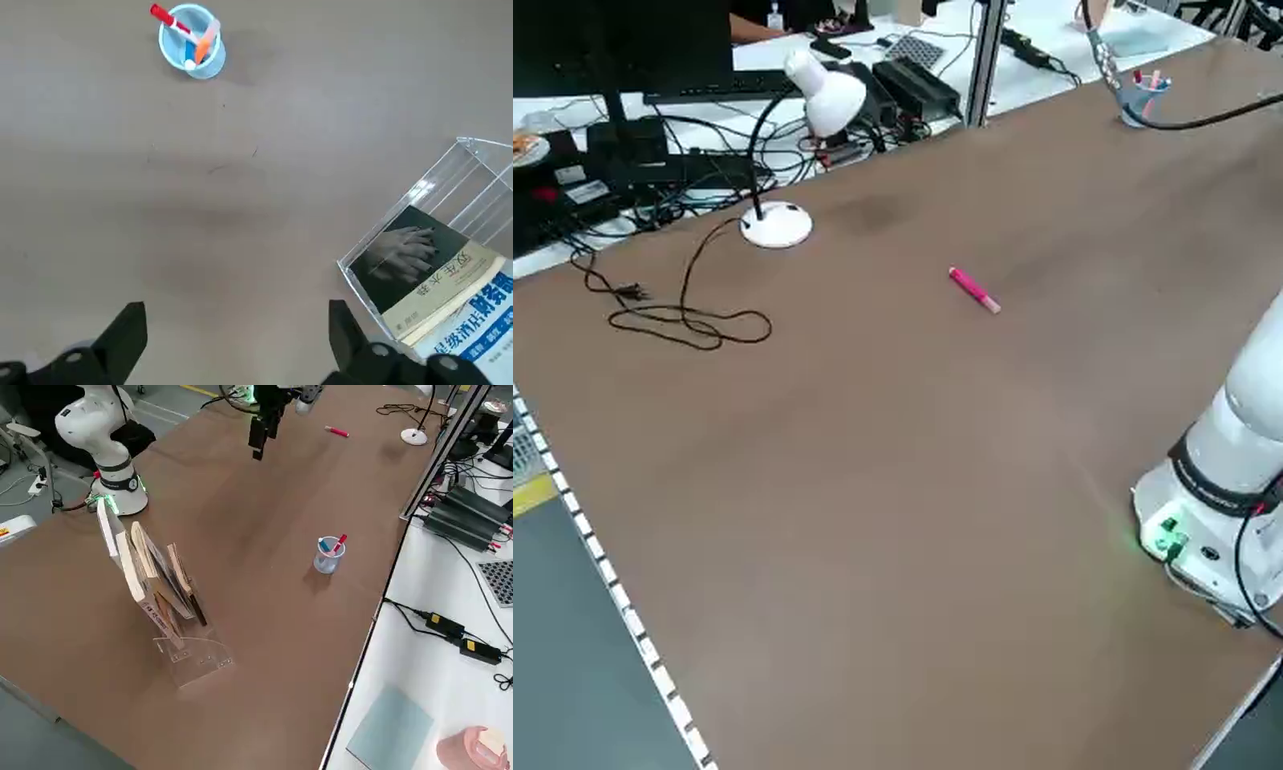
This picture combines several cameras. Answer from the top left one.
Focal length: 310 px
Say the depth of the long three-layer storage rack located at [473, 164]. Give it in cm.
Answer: 54.7
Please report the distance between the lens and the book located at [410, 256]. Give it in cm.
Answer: 48.6
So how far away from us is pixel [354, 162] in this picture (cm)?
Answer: 56.0
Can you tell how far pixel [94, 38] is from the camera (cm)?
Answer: 54.5
